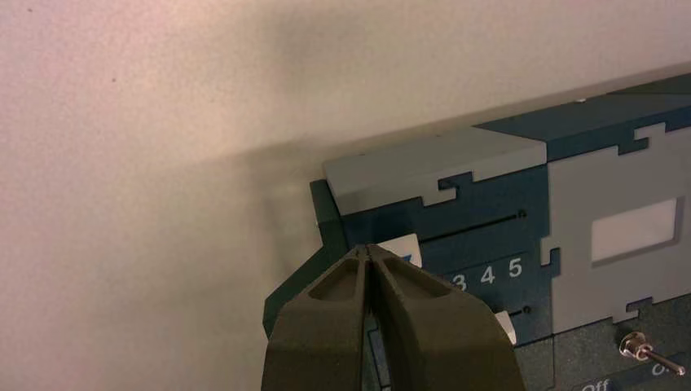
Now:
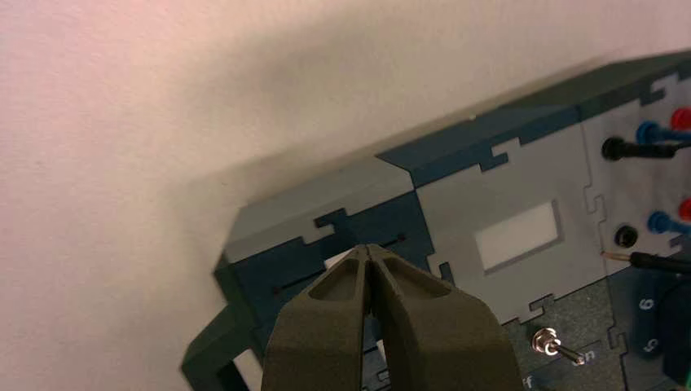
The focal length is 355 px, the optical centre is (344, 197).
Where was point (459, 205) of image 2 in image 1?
[586, 188]
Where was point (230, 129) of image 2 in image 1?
[322, 73]
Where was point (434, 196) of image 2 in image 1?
[565, 174]
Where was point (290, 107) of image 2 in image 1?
[390, 60]
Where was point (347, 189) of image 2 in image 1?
[470, 153]
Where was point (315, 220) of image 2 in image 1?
[440, 180]
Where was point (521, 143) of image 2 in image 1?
[667, 130]
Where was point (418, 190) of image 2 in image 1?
[550, 164]
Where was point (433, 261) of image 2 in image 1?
[546, 244]
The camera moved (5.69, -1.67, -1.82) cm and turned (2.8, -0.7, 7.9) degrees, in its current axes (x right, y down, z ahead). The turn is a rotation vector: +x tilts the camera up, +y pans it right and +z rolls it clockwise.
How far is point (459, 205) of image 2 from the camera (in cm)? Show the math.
Same point in image 1: (586, 188)
Lens distortion: small
Corrected for the turn = (586, 188) rotated by (-2.8, 0.7, -7.9) degrees = (589, 172)
Disparity in x = 589 - 459 = 130 px
Pixels from centre = 589 - 344 = 245 px
Depth = (focal length * move right - pixels from centre * move ahead) / disparity = (355 * 5.69 - 245 * (-1.82)) / 130 = (2019.95 - (-445.9)) / 130 = 2465.85 / 130 = 19.0 cm
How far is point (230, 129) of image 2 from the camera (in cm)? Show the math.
Same point in image 1: (322, 73)
Lens distortion: small
Corrected for the turn = (322, 73) rotated by (-2.8, 0.7, -7.9) degrees = (311, 96)
Disparity in x = 311 - 230 = 81 px
Pixels from centre = 311 - 344 = -33 px
Depth = (focal length * move right - pixels from centre * move ahead) / disparity = (355 * 5.69 - (-33) * (-1.82)) / 81 = (2019.95 - 60.06) / 81 = 1959.89 / 81 = 24.2 cm
